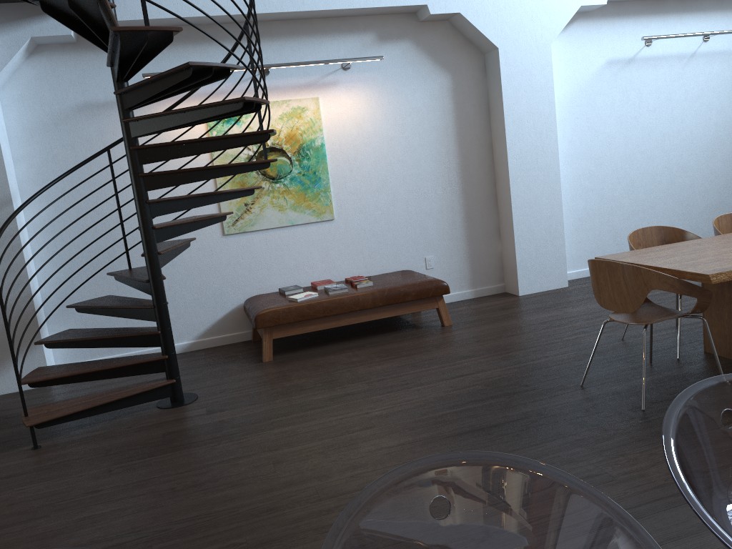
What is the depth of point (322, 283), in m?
6.12
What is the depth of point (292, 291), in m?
6.05
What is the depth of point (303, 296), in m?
5.68
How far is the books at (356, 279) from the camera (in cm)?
623.0
